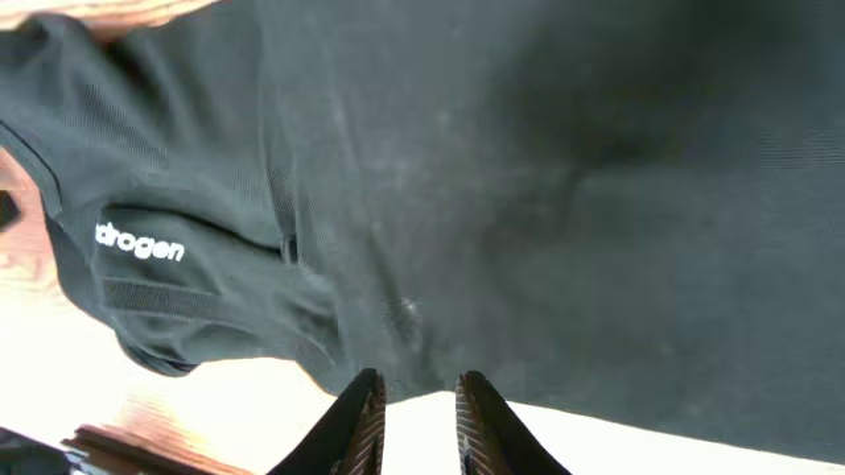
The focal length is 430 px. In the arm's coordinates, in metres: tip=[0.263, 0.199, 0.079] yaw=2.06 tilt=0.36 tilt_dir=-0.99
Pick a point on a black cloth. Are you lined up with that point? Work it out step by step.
Black cloth: pixel (544, 169)
Spot straight below the gripper: (497, 234)
Gap right in the picture ≈ 0.014 m
Gap up in the picture ≈ 0.028 m
Picture right, in the arm's axes = (cos(yaw), sin(yaw)) = (cos(2.06), sin(2.06)) = (-0.470, 0.883)
Picture up, in the arm's axes = (-sin(yaw), cos(yaw)) = (-0.883, -0.470)
Move = gap right * picture right + gap up * picture up = 0.014 * (-0.470, 0.883) + 0.028 * (-0.883, -0.470) = (-0.031, -0.001) m
Goal = tip + move = (0.263, 0.199) + (-0.031, -0.001) = (0.232, 0.198) m
Length of the move = sqrt((-0.031)^2 + (-0.001)^2) = 0.031 m
Lined up (within 0.02 m)? 0.031 >= 0.02, so no
